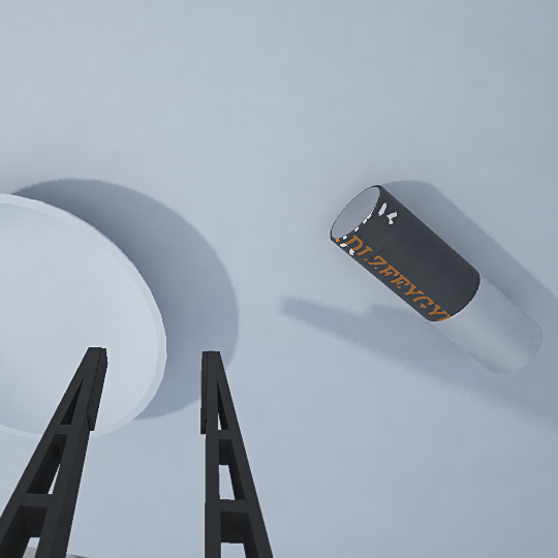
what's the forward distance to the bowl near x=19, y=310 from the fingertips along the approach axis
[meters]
0.049 m more.
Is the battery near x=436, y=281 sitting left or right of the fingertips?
Hmm, right.
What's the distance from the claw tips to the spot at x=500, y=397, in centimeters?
Something like 13.3 cm.
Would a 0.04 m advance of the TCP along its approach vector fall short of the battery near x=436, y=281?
No
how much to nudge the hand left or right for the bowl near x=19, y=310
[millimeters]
It comes to 56 mm left.
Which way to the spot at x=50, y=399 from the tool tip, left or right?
Left for the spot at x=50, y=399.
